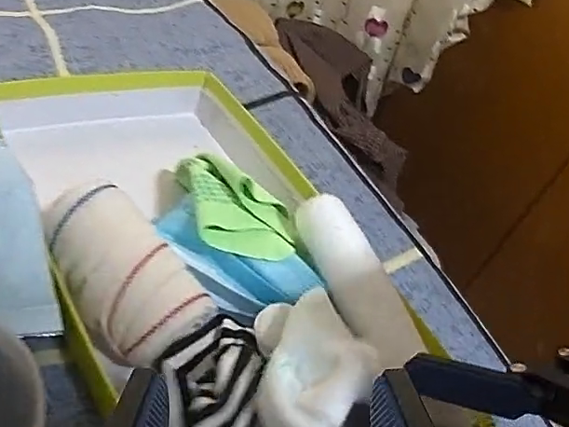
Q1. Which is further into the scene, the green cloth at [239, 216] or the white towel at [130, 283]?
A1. green cloth

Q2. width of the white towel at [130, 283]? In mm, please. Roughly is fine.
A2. 44

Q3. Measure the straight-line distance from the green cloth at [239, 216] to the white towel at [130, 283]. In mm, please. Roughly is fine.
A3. 75

